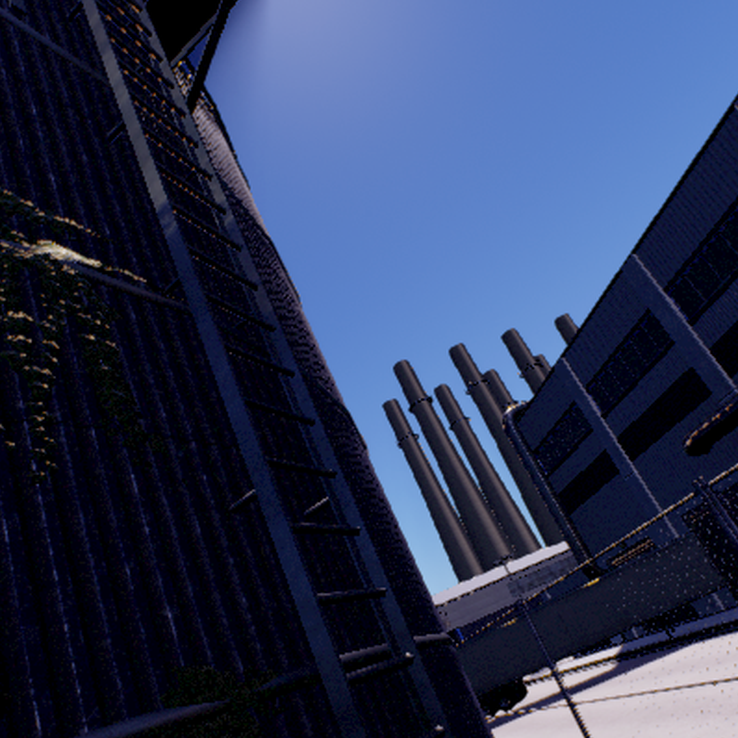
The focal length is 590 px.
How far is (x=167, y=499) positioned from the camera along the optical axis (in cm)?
369

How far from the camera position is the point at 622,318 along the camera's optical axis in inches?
1119

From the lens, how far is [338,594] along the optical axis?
3761 millimetres

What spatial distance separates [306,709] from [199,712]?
2.66ft

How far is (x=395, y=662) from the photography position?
3.79m

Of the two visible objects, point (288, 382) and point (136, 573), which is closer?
point (136, 573)

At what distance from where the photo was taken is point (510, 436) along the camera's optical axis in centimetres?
3853

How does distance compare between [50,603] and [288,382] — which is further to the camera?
[288,382]

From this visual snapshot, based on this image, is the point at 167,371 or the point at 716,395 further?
the point at 716,395

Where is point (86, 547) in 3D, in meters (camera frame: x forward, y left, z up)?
(3.07, 1.47, -0.95)

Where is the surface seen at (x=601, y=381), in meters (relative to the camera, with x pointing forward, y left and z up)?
(30.99, -12.34, -0.80)

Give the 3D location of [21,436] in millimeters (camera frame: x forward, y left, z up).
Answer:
(3258, 1870, -387)

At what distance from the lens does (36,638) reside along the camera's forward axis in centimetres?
265

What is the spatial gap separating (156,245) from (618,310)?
88.5 ft

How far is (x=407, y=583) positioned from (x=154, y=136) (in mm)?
5000

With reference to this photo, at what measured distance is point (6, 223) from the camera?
13.8ft

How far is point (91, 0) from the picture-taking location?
6612 mm

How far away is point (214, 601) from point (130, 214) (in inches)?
140

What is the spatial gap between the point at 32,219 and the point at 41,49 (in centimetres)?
269

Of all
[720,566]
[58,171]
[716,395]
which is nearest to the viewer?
[58,171]

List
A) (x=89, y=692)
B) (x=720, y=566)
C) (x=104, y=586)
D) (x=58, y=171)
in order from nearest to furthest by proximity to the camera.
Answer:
1. (x=89, y=692)
2. (x=104, y=586)
3. (x=58, y=171)
4. (x=720, y=566)

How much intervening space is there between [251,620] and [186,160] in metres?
4.59

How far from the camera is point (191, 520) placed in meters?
3.73
